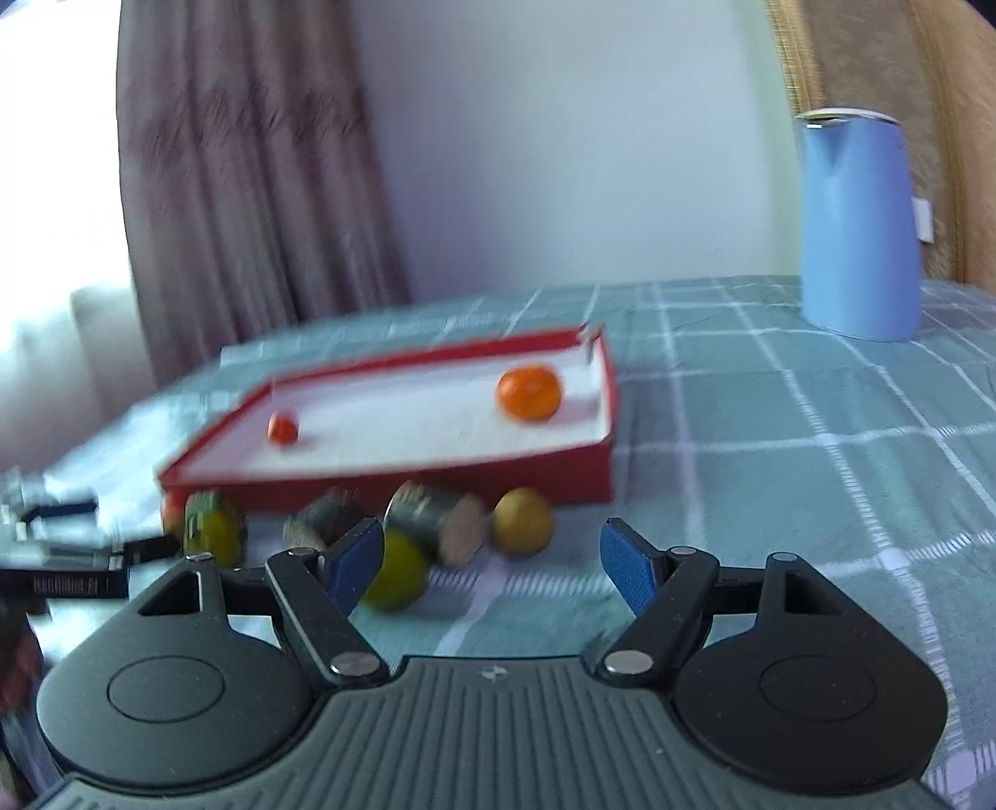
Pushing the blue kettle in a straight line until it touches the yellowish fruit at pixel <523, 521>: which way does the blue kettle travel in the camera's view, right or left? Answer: Left.
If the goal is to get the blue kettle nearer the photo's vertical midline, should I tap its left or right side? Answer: Right.
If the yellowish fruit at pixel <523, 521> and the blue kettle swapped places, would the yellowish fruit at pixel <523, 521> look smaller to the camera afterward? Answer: Yes.
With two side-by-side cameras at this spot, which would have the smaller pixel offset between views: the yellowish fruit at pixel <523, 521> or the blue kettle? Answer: The blue kettle.
